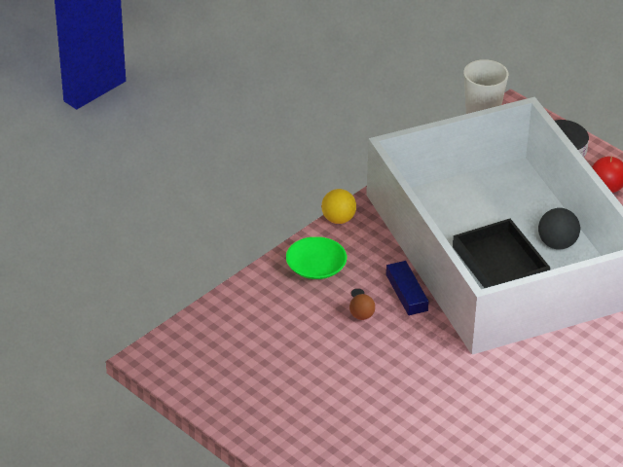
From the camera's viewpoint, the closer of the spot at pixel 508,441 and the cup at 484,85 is the spot at pixel 508,441.
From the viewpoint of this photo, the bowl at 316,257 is 3.1 meters away.
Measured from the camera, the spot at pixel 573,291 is 3.0 meters away.
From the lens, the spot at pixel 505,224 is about 3.2 meters away.
